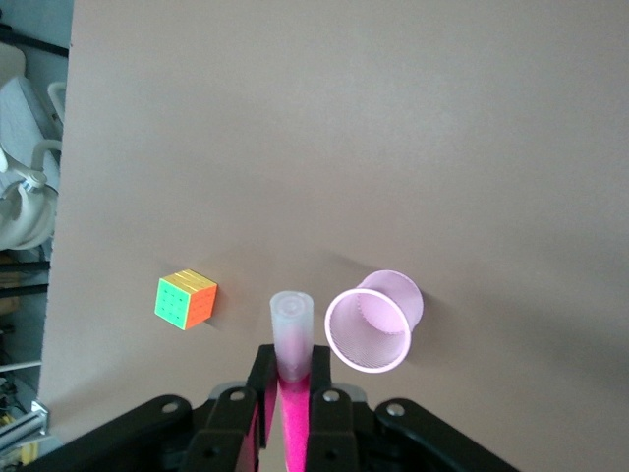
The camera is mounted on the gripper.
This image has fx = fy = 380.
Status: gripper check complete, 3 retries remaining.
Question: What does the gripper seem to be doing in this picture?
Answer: It seems to be holding a bright pink object with a translucent end, perhaps to move it or put it in the cup.

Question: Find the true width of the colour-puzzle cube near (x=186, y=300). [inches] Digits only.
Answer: 3.3

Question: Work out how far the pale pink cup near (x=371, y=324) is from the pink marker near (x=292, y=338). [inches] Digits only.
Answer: 13.8

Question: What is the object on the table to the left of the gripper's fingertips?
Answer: It is a colourful puzzle cube with green, orange and yellow faces showing.

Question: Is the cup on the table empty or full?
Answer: Empty

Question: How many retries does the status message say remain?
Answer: The status message says 3 retries remain.

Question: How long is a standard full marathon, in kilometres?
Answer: About 42.2 kilometres

